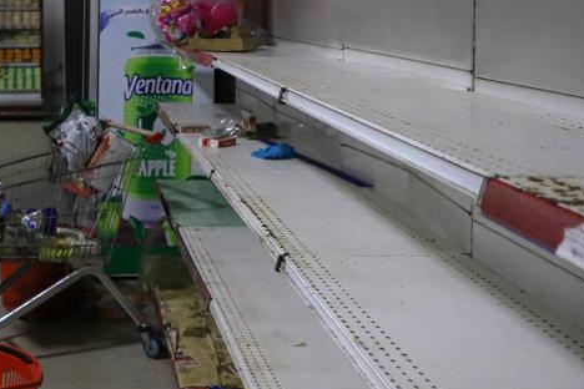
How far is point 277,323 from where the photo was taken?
8.85ft

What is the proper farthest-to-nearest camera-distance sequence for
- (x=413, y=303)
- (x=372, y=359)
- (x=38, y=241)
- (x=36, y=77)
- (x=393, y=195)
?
(x=36, y=77)
(x=38, y=241)
(x=393, y=195)
(x=413, y=303)
(x=372, y=359)

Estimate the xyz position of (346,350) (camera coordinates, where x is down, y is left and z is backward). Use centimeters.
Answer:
(26, -9, -173)

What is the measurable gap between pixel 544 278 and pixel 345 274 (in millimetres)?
392

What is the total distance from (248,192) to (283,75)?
1.14 ft

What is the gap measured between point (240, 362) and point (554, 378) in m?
0.96

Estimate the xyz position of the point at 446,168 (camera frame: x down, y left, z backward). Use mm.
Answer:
(-37, -213, -1424)

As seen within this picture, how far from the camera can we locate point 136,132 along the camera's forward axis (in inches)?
184

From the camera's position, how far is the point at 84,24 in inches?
255

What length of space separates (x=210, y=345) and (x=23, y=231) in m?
0.96

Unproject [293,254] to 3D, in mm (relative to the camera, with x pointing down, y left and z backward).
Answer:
(132, -2, -2224)

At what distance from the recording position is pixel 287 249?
2.26 meters

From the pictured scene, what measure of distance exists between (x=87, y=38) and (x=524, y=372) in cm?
491

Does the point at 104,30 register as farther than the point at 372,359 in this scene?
Yes

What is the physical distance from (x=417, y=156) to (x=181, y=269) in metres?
3.41

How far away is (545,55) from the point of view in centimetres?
205

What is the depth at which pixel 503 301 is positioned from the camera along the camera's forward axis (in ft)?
6.64

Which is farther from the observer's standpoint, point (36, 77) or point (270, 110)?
point (36, 77)

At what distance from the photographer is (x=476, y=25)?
2.39 metres

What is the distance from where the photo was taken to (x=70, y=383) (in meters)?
3.97

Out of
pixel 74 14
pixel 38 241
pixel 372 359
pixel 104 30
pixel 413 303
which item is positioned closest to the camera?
pixel 372 359

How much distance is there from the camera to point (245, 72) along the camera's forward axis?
3.12 m
